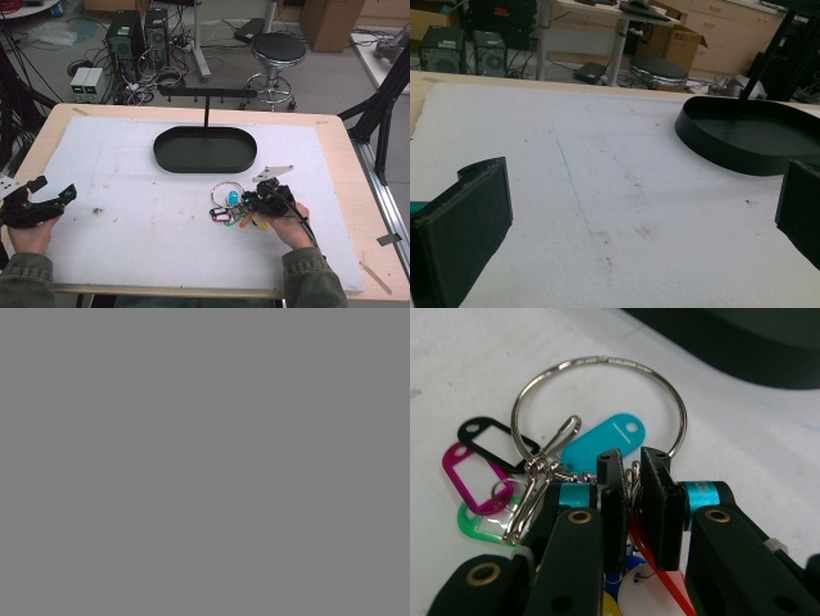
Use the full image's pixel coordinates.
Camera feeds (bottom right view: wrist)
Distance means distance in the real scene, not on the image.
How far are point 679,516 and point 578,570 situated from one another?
0.119 ft

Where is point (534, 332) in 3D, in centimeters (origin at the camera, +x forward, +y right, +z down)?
(17.6, -5.2, -8.3)

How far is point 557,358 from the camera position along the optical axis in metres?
0.168

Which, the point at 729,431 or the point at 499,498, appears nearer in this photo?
the point at 499,498

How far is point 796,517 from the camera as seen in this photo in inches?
5.23

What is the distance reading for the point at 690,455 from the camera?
14.4cm

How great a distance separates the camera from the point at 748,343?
0.480 ft

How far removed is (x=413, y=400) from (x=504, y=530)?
97mm

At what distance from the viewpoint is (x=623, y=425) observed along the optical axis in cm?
14.1

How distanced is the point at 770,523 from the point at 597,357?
0.128 m

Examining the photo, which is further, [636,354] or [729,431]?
[636,354]

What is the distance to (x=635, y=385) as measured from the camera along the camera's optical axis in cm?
16.2

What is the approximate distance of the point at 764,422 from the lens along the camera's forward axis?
15.4 centimetres

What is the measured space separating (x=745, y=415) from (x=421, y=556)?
0.175m

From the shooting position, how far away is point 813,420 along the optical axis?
0.155 metres

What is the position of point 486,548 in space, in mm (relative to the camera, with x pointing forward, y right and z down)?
(122, -58, 39)

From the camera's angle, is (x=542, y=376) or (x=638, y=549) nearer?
(x=638, y=549)
